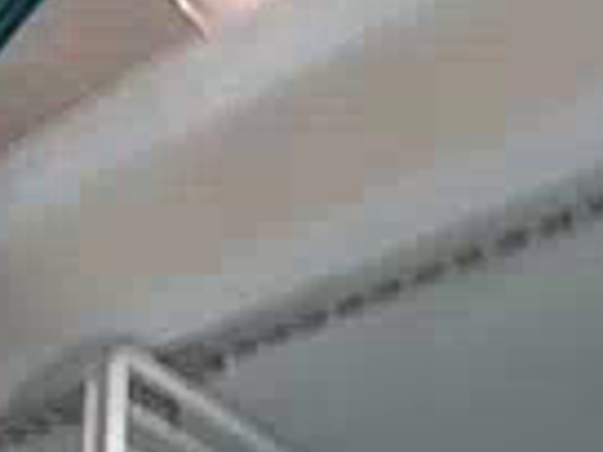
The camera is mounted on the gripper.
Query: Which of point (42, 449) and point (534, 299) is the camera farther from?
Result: Point (42, 449).
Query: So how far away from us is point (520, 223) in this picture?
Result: Approximately 30.0 cm.
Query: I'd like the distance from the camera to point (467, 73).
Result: Approximately 25.7 cm.
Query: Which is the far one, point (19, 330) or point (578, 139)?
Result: Point (19, 330).
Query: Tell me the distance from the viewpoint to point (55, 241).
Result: Approximately 29.8 cm.
